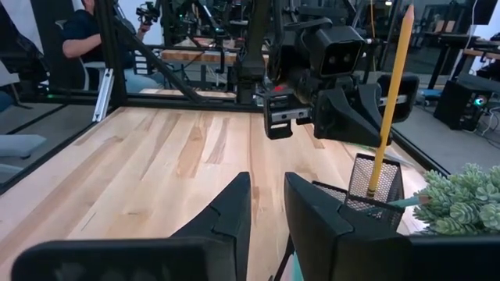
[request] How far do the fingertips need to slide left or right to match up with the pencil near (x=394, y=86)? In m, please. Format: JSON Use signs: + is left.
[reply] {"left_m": -0.107}
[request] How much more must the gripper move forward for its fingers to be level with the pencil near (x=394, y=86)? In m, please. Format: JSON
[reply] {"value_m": 0.113}
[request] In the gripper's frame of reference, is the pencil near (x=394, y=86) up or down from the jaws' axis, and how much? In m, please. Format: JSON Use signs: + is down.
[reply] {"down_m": -0.025}
